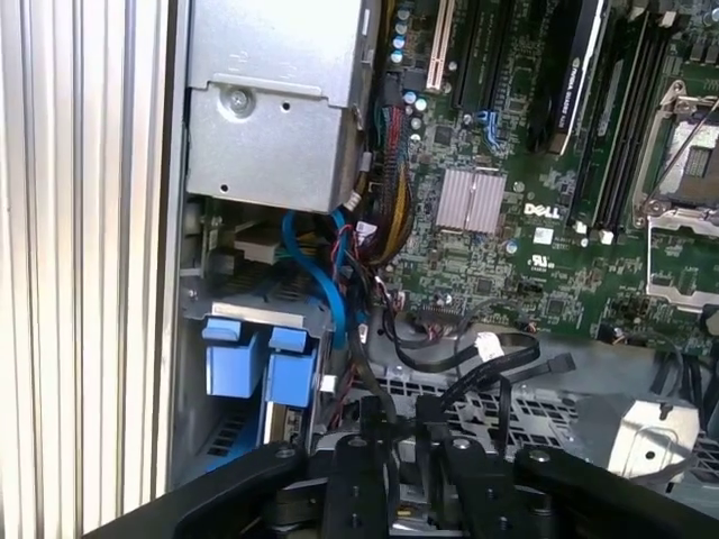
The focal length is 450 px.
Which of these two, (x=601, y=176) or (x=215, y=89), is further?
(x=601, y=176)

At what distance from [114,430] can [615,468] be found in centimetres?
29.2

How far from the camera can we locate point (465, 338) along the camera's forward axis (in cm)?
36.2

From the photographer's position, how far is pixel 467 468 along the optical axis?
0.320 ft

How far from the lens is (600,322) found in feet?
1.12

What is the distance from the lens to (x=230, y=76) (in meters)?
0.17

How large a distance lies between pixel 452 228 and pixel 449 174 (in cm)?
3.9

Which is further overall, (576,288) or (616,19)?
(576,288)

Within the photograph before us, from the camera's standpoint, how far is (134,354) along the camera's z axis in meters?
0.20

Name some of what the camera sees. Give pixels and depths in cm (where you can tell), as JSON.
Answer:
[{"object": "blue wire", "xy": [324, 283]}, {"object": "black perforated cage", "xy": [483, 399], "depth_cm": 35.3}]

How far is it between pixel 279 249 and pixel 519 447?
0.668 feet

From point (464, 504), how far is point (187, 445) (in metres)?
0.21

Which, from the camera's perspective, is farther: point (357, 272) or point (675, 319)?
point (675, 319)

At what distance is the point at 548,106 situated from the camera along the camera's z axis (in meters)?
0.26

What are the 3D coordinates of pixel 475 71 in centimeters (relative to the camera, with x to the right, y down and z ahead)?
(7.9, -13.9, 30.2)

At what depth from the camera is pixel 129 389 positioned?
0.679 ft

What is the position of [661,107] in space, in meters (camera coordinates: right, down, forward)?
(0.206, -0.115, 0.301)

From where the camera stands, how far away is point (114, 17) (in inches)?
6.65
